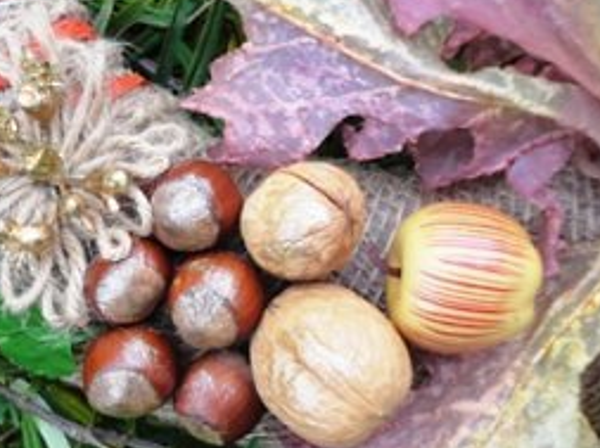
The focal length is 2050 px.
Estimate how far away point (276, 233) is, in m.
0.442
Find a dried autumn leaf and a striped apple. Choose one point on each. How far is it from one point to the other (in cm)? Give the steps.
Dried autumn leaf: pixel (323, 27), depth ≈ 46.1 cm
Striped apple: pixel (461, 278), depth ≈ 43.8 cm
Difference across the image ≈ 6.2 cm
Depth difference = 46.1 − 43.8 = 2.3 cm
Straight-line distance = √(difference across the image² + depth difference²) = √(6.2² + 2.3²) = 6.6 cm
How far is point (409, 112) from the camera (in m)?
0.460
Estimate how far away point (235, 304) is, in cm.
44.9
